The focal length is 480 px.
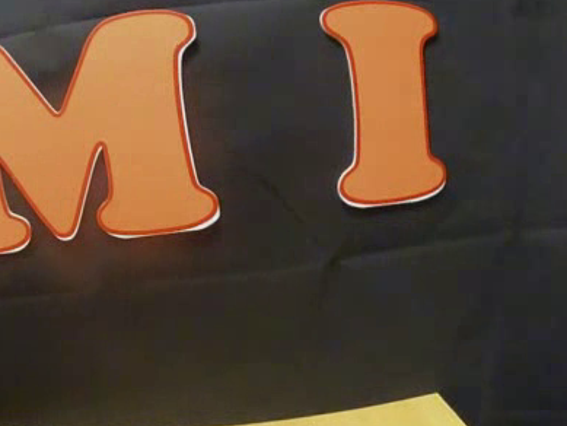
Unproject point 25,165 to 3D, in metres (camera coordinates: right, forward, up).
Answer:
(-0.325, 0.534, 0.075)

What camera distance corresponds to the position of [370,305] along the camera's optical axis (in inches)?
27.39

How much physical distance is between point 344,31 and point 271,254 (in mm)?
360

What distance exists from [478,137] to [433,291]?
0.276 metres

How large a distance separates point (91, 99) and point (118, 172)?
0.367ft

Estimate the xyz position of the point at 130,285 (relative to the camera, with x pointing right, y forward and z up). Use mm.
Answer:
(-205, 605, -111)

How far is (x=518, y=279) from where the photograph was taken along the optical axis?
2.467 feet

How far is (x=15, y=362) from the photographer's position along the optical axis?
59.1 cm

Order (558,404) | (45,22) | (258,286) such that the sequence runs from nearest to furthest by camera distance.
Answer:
(45,22) → (258,286) → (558,404)

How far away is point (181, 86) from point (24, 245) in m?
0.318

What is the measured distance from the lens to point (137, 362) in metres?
0.633

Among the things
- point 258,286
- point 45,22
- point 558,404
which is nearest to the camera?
point 45,22

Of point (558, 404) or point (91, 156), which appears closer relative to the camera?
point (91, 156)

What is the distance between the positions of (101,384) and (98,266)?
22.0 centimetres

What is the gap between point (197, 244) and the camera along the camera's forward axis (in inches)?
24.14

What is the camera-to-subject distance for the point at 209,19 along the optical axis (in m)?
0.555

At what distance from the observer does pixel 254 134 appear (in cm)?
60.0

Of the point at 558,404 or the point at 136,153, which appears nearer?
the point at 136,153

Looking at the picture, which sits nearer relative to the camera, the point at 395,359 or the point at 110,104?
the point at 110,104

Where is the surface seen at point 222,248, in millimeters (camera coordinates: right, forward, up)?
(-81, 622, -54)

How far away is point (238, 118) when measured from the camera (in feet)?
1.936

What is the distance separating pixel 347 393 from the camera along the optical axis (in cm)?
72.7

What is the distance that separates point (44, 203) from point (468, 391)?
2.659ft
